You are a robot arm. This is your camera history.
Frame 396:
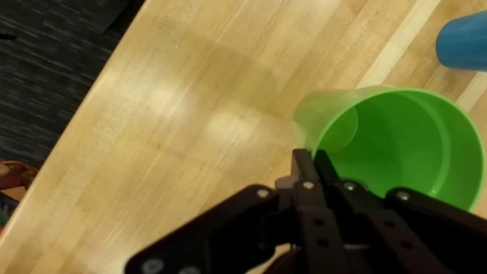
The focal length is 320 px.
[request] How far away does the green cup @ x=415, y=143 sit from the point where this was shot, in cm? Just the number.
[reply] 21.0
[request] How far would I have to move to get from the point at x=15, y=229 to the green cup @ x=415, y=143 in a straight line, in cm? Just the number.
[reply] 43.1
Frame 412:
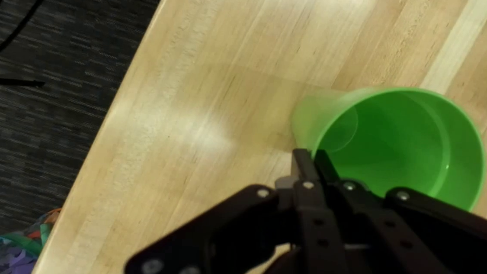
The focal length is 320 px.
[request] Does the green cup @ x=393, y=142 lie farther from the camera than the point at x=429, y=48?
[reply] No
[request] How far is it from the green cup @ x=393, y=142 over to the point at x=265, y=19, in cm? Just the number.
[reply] 16.3
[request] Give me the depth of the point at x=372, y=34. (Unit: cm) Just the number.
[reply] 30.4
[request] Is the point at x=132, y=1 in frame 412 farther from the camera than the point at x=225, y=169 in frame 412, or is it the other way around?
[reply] point at x=132, y=1 in frame 412
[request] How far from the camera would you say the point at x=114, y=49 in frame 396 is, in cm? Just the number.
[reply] 122.9
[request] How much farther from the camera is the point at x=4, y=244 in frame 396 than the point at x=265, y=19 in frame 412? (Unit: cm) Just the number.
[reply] 8.2
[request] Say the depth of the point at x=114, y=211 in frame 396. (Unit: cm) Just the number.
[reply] 39.2
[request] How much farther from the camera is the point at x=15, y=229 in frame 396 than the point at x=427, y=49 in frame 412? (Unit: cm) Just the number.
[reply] 7.6
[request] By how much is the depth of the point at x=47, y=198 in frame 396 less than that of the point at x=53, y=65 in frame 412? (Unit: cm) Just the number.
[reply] 84.7
